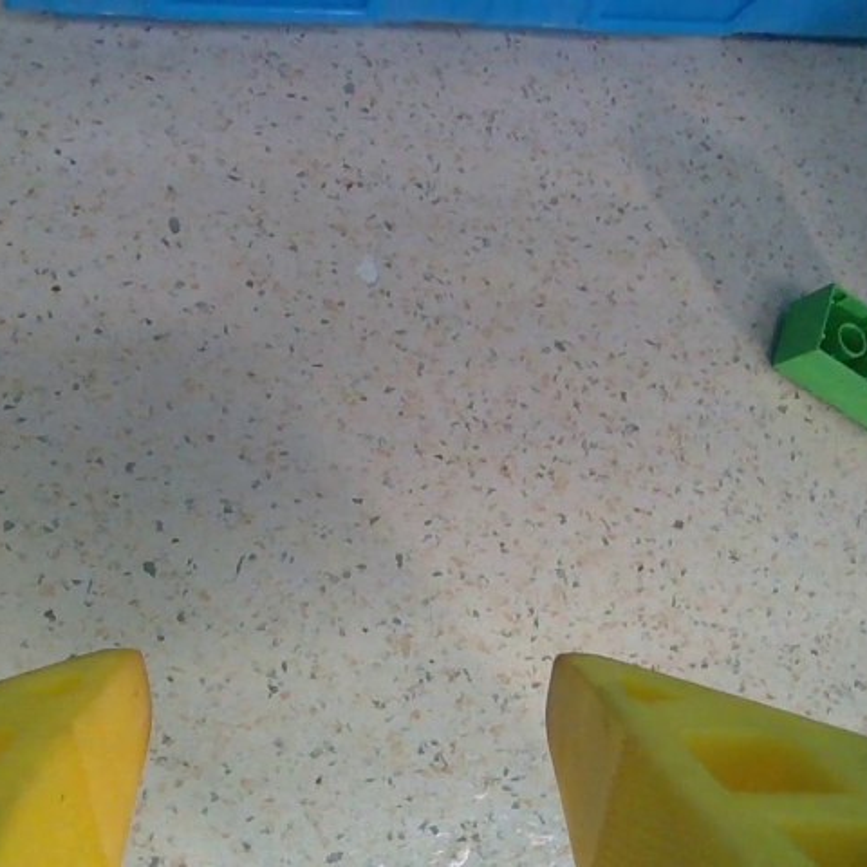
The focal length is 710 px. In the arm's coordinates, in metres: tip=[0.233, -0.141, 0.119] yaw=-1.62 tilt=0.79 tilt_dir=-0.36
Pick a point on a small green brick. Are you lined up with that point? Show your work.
Small green brick: pixel (846, 353)
Going straight down, the gripper lands at: (231, 657)
Offset right in the picture ~ 0.215 m
Offset up in the picture ~ 0.105 m
Picture right, in the arm's axes = (cos(yaw), sin(yaw)) = (cos(-1.62), sin(-1.62)) = (-0.049, -0.999)
Picture up, in the arm's axes = (-sin(yaw), cos(yaw)) = (0.999, -0.049)
Move = offset right * picture right + offset up * picture up = 0.215 * (-0.049, -0.999) + 0.105 * (0.999, -0.049) = (0.094, -0.220) m
New position = tip + move = (0.233, -0.141) + (0.094, -0.220) = (0.327, -0.361) m
Distance to move = sqrt(0.094**2 + (-0.220)**2) = 0.239 m
Lined up (within 0.02 m)? 0.239 >= 0.02, so no
